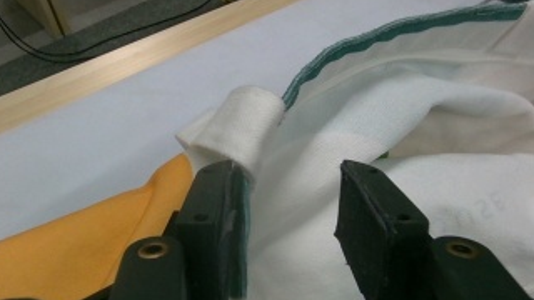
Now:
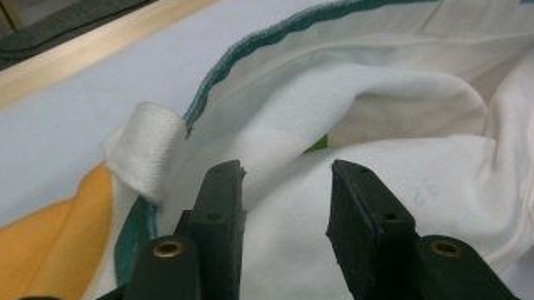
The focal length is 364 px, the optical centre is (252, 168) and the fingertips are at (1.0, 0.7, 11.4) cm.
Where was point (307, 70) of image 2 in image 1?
[384, 80]
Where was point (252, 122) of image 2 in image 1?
[330, 124]
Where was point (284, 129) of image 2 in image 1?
[362, 133]
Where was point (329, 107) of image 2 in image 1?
[406, 116]
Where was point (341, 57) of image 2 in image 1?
[412, 70]
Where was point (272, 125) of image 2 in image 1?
[350, 129]
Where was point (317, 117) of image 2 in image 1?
[394, 124]
